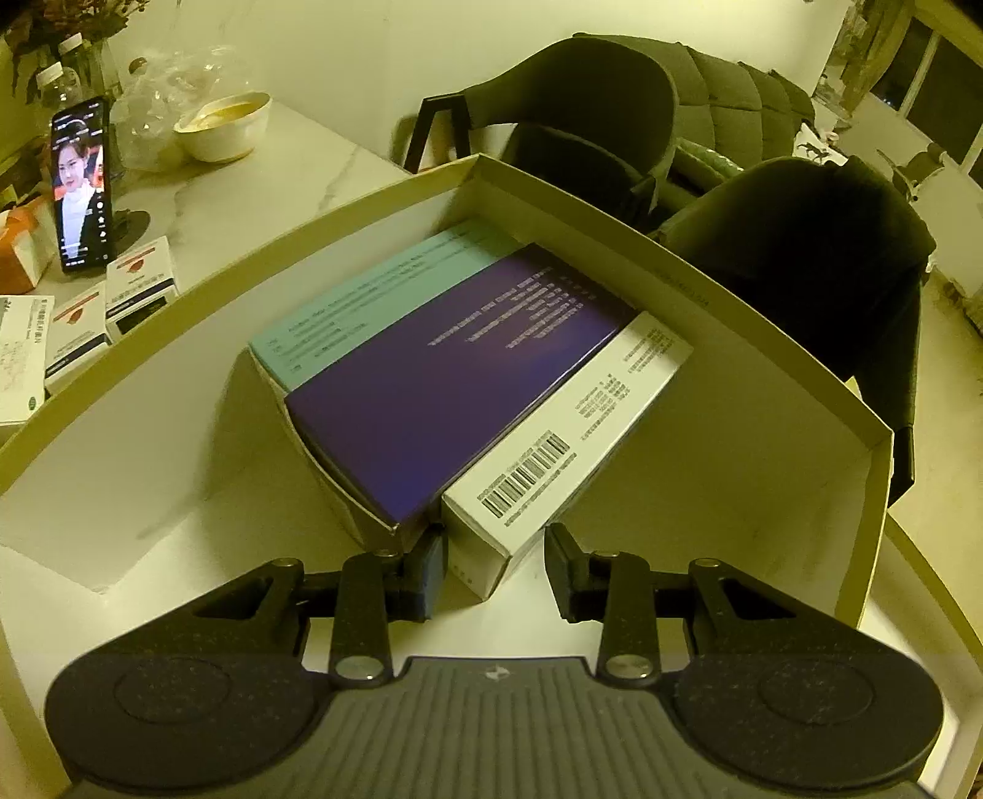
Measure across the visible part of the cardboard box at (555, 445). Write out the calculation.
True span ≈ 3.0 cm
Edge pixels: (524, 419), (590, 476)
Span in pixels = √((590 - 524)² + (476 - 419)²) = 87 px
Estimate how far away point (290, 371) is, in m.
0.16
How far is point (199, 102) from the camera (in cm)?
34.4
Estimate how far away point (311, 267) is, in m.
0.17
